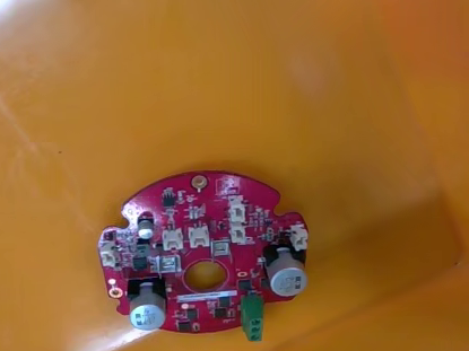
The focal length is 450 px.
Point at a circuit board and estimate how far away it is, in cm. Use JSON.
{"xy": [164, 230], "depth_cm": 18.7}
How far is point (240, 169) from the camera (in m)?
0.193
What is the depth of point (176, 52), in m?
0.176
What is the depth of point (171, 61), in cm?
17.7
